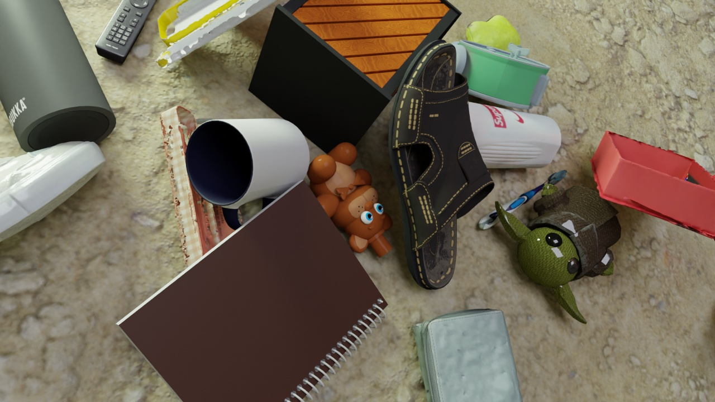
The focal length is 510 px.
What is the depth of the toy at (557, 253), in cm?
64.7
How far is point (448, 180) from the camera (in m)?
0.49
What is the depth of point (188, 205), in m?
0.49
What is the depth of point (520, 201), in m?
0.68
